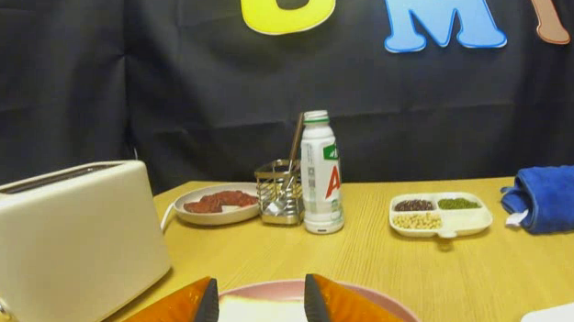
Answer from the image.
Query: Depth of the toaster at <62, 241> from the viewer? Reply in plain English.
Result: The camera depth at the toaster at <62, 241> is 20.3 cm.
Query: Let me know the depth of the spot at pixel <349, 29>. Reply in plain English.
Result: The spot at pixel <349, 29> has a depth from the camera of 70.4 cm.
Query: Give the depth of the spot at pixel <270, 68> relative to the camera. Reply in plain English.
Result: The depth of the spot at pixel <270, 68> is 78.2 cm.
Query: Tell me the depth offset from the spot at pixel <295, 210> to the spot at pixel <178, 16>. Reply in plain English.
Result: The range offset of the spot at pixel <178, 16> beyond the spot at pixel <295, 210> is 31.0 cm.
